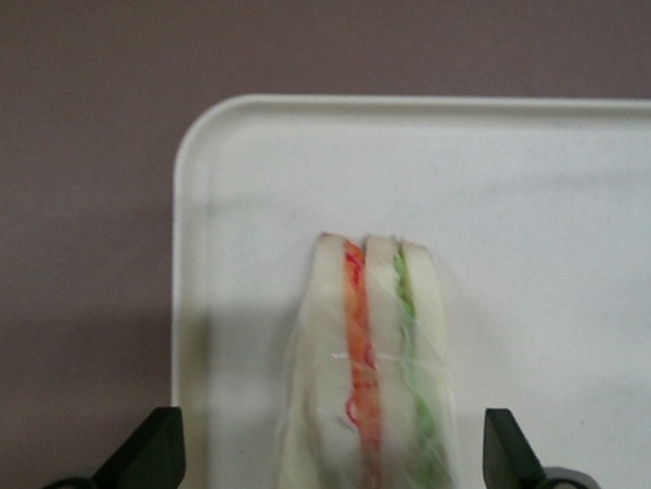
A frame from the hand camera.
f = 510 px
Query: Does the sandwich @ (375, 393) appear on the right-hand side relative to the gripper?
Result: Yes
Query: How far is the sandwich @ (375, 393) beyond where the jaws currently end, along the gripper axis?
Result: About 0.013 m
